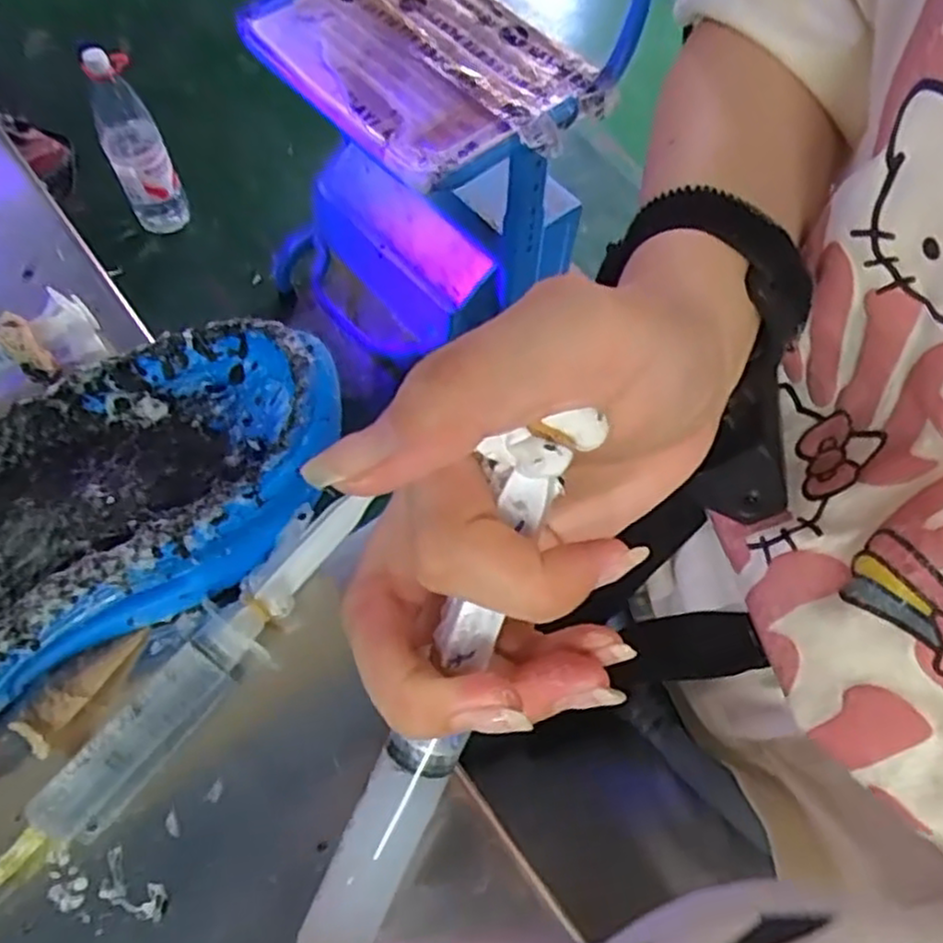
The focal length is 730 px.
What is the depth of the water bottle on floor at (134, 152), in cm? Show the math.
Endpoints: (90, 45), (171, 234)
Physical span ≈ 34.9 cm
Apparent span = √((171 - 90)² + (234 - 45)²) = 206 px
Distance = focal length · physical span / apparent span = 730 · 34.9 / 206 = 123.7 cm
